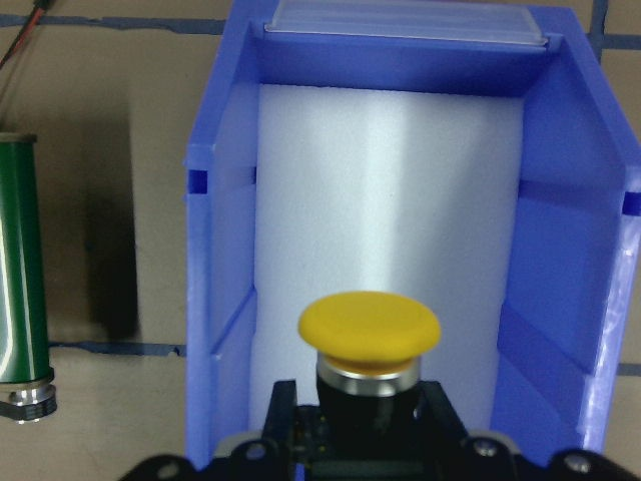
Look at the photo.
**Hey, which is nearer the camera, pixel (x=111, y=208) or pixel (x=217, y=292)?
[A] pixel (x=217, y=292)
[B] pixel (x=111, y=208)**
[A]

**Looking at this photo, is pixel (x=437, y=50) farther from the camera than pixel (x=507, y=185)?
[A] Yes
[B] No**
[B]

**Taking pixel (x=607, y=236) as the reference, how far behind it is pixel (x=421, y=251) in depth?
[A] 0.026 m
[B] 0.101 m
[C] 0.013 m
[D] 0.051 m**
[B]

**how far is pixel (x=607, y=236) from pixel (x=430, y=141) in real life
[A] 0.414 m
[B] 0.126 m
[C] 0.228 m**
[B]

**What's the camera depth reading for pixel (x=430, y=141)?
[A] 0.196 m
[B] 0.304 m**
[B]

**Give an estimate of the distance between pixel (x=437, y=50) and pixel (x=421, y=251).
[A] 0.126 m
[B] 0.385 m
[C] 0.674 m
[D] 0.220 m**
[A]

**How far is pixel (x=507, y=185) from pixel (x=217, y=292)?
[A] 0.394 m
[B] 0.199 m
[C] 0.101 m
[D] 0.051 m**
[B]

